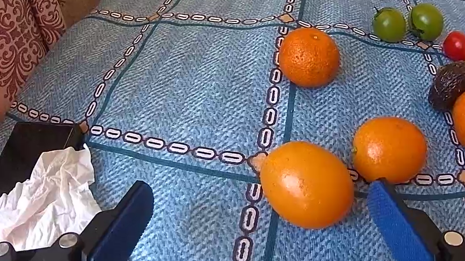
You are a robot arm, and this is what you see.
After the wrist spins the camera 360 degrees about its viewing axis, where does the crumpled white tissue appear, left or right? left
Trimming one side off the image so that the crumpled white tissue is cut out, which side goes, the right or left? left
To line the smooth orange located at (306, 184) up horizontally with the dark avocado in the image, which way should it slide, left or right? right
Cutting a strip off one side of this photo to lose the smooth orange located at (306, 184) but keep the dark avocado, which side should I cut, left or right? left
